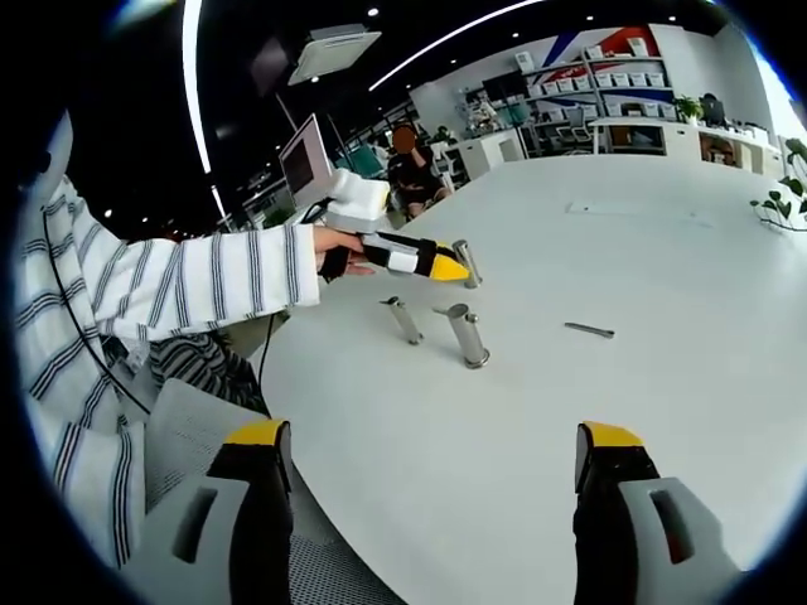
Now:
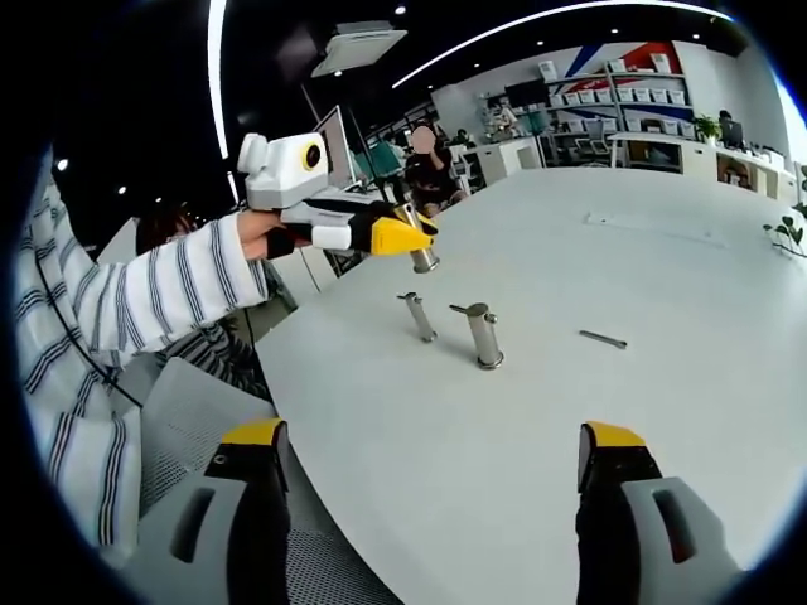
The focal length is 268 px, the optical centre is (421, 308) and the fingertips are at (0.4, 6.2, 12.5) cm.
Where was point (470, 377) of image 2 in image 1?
[458, 377]
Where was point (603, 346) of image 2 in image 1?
[589, 336]
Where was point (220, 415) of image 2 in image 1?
[218, 429]
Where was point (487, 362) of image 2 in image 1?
[473, 361]
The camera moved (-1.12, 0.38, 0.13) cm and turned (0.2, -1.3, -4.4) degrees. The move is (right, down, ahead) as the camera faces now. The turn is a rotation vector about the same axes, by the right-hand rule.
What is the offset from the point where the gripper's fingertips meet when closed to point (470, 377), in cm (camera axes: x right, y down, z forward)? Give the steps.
Match in image 1: (458, 377)
Lens distortion: too large to triangulate
Estimated depth ≈ 24.6 cm
Right of the camera ≈ 4.7 cm
Down from the camera ≈ 6.6 cm
Offset = (right, down, depth) - fingertips = (4.7, 6.6, 24.6) - (0.4, 6.2, 12.5) = (4.3, 0.4, 12.1) cm
Between the fingers? no
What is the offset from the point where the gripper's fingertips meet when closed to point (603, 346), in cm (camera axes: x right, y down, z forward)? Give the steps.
Match in image 1: (589, 336)
Lens distortion: too large to triangulate
Estimated depth ≈ 21.0 cm
Right of the camera ≈ 17.2 cm
Down from the camera ≈ 3.6 cm
Offset = (right, down, depth) - fingertips = (17.2, 3.6, 21.0) - (0.4, 6.2, 12.5) = (16.8, -2.6, 8.5) cm
Between the fingers? no
